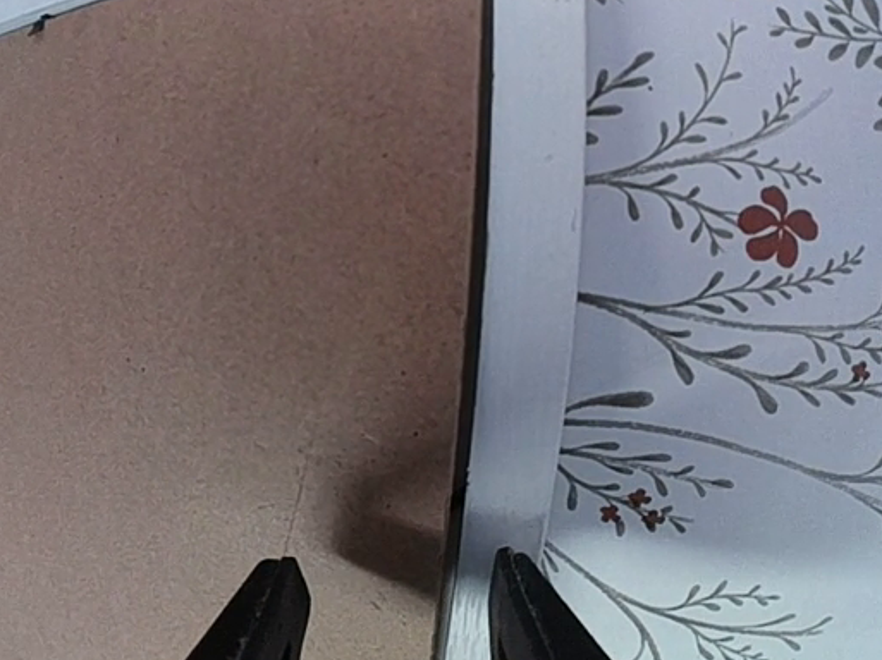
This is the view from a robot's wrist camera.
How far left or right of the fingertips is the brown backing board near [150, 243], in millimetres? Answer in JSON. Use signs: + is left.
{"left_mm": 52}
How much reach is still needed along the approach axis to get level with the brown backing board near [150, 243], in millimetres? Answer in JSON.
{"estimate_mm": 51}
